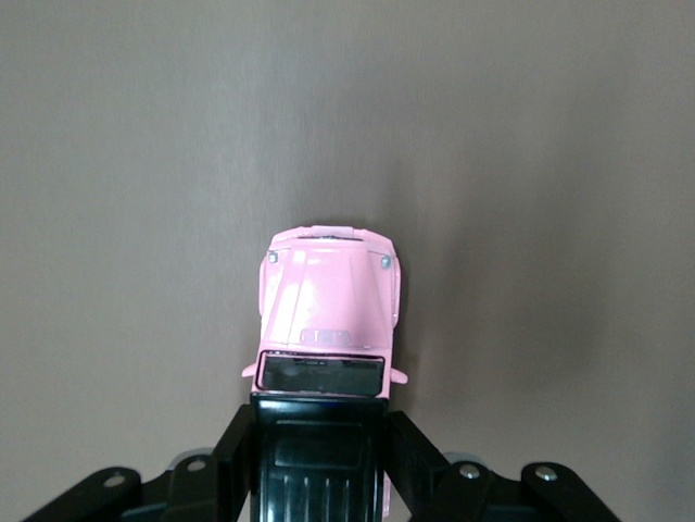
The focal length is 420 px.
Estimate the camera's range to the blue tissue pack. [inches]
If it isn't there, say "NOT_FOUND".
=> NOT_FOUND
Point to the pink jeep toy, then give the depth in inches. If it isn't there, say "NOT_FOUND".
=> x=329, y=317, 5.4 inches
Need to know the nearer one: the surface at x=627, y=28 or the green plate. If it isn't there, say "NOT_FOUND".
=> NOT_FOUND
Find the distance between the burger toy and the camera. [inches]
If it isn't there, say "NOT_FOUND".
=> NOT_FOUND
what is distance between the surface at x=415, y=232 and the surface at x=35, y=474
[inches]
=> 7.7 inches
